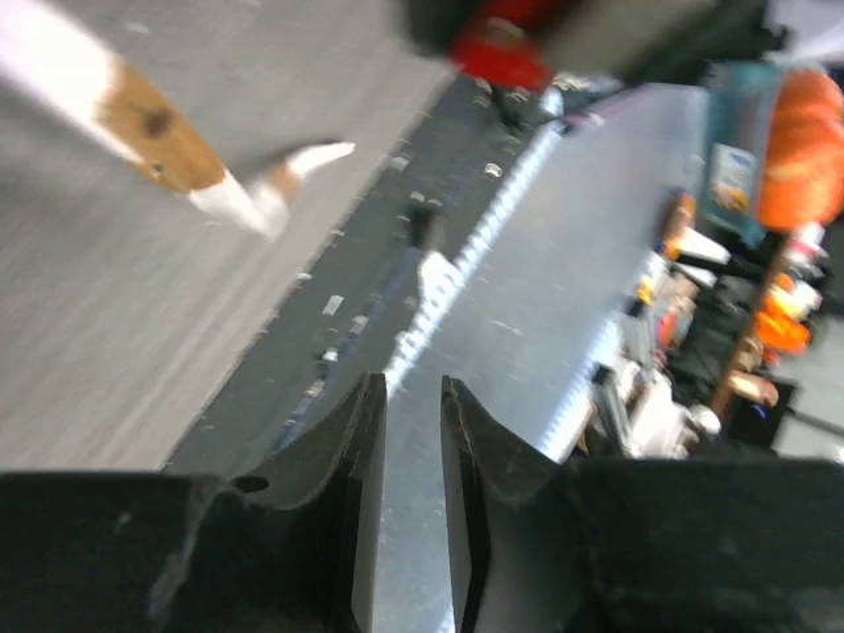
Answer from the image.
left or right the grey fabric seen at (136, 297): left
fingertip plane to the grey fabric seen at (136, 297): 0.064 meters
